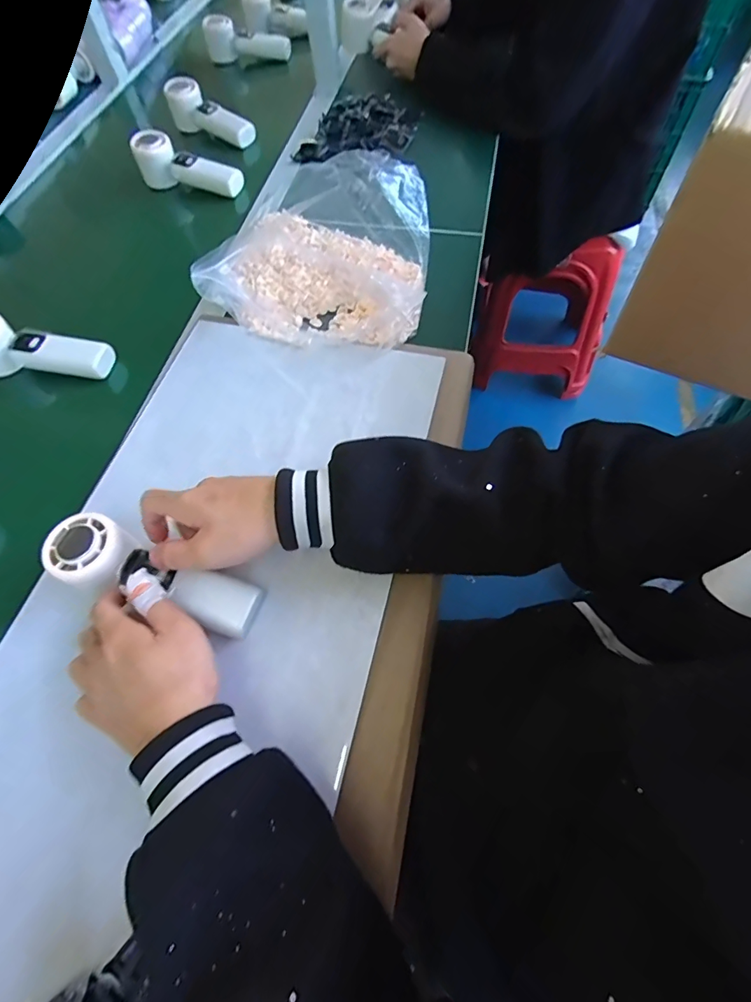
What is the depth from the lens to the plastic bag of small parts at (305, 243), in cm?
54.2
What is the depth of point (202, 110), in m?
0.730
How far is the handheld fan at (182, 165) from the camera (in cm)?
67.7
